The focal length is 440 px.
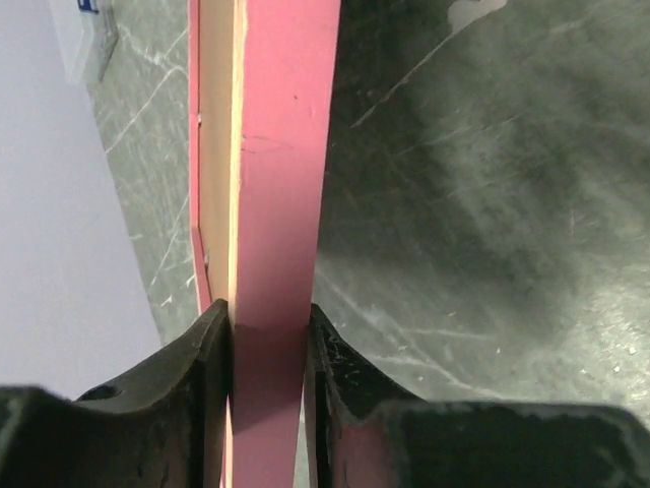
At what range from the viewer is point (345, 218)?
0.292 meters

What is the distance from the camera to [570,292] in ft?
0.644

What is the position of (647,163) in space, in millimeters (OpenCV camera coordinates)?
(118, -30, 169)

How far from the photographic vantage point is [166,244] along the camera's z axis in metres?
0.546

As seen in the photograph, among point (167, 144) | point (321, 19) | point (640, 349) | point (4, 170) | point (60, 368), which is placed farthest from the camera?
point (4, 170)

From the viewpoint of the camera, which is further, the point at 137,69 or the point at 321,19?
the point at 137,69

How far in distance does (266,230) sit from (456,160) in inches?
5.86

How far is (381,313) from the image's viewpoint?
11.13 inches

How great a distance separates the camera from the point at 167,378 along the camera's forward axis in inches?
2.92

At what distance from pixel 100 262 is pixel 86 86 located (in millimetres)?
310

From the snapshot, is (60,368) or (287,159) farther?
(60,368)

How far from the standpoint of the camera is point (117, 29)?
554 millimetres

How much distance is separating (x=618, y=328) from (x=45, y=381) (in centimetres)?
60.5

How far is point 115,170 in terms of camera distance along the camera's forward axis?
2.153 ft

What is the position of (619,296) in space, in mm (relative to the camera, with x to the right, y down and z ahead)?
(117, 21, 183)

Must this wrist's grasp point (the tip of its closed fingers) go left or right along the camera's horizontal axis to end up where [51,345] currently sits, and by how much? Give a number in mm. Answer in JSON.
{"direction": "left", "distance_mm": 344}

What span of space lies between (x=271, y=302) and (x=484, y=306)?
0.149 metres

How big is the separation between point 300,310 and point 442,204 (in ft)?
0.467

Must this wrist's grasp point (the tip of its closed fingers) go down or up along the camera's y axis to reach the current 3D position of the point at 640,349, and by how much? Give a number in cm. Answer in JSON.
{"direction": "down", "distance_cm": 2.3}

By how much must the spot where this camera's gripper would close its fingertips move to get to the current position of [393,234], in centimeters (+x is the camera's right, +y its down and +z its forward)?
(5.8, -2.4, 11.6)

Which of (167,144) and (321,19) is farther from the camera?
(167,144)

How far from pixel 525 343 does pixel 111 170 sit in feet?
2.151

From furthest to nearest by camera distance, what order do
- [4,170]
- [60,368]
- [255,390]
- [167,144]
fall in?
[4,170], [60,368], [167,144], [255,390]

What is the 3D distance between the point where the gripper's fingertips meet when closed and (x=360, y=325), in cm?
16.2

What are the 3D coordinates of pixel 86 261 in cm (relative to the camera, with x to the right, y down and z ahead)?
(-34.7, 2.6, 61.0)

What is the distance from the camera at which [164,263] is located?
1.856 ft

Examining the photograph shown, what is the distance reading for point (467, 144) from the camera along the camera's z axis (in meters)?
0.219
